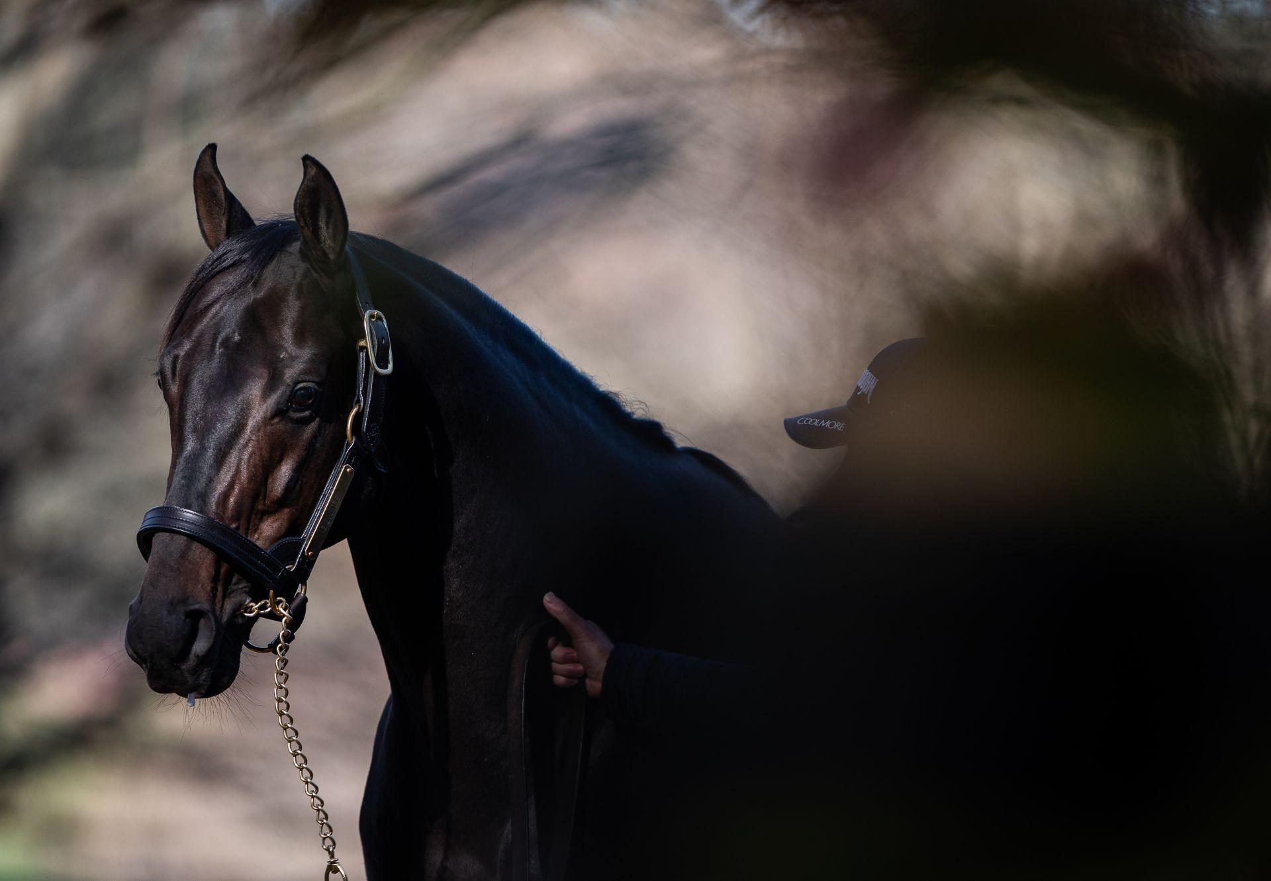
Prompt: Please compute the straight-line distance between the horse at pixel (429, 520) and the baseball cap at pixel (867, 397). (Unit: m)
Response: 0.67m

